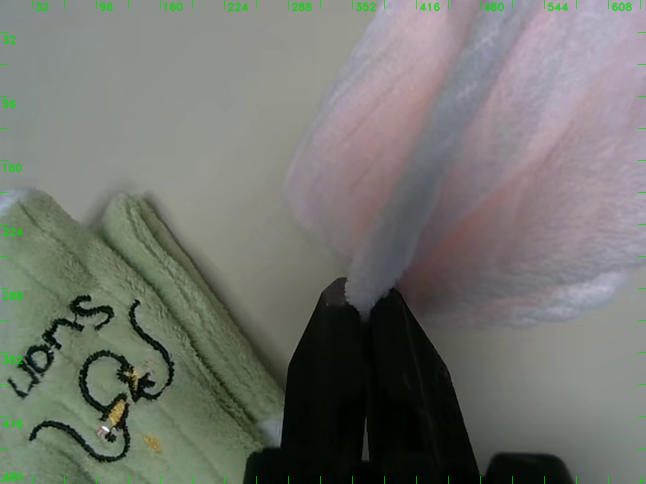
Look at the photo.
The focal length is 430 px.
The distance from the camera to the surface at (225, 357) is 6.0 inches.
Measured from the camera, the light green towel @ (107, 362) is 5.7 inches away.
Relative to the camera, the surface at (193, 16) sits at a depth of 8.1 inches.
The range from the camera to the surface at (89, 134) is 8.9 inches.
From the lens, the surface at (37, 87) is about 9.8 inches away.
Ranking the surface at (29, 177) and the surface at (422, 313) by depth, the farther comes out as the surface at (29, 177).
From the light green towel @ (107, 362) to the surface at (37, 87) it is 7.6 inches.
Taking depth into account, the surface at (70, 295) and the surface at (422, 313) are 4.8 inches apart.
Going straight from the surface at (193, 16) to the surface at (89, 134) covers 3.3 inches.
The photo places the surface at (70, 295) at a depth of 5.9 inches.
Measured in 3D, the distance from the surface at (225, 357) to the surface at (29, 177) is 7.1 inches.
